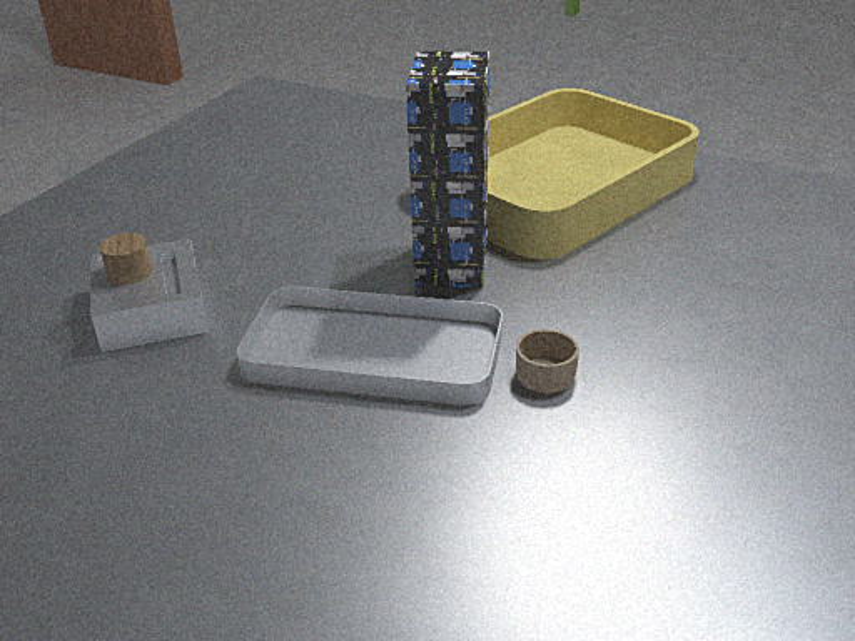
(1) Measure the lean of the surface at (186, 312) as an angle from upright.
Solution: 0°.
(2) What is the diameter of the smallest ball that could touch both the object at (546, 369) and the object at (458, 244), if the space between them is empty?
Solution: 129 millimetres.
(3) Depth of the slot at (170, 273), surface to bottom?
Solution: 7 millimetres.
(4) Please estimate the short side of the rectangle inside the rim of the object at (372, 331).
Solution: 127 millimetres.
